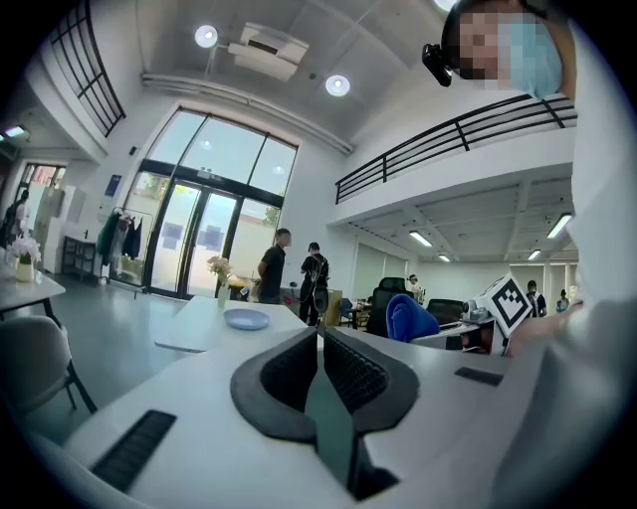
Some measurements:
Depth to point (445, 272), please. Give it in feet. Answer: 15.5 feet
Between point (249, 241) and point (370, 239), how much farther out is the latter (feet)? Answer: 4.8 feet
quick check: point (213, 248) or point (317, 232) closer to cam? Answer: point (213, 248)
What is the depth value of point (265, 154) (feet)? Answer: 11.0 feet
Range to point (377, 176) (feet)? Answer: 9.7 feet
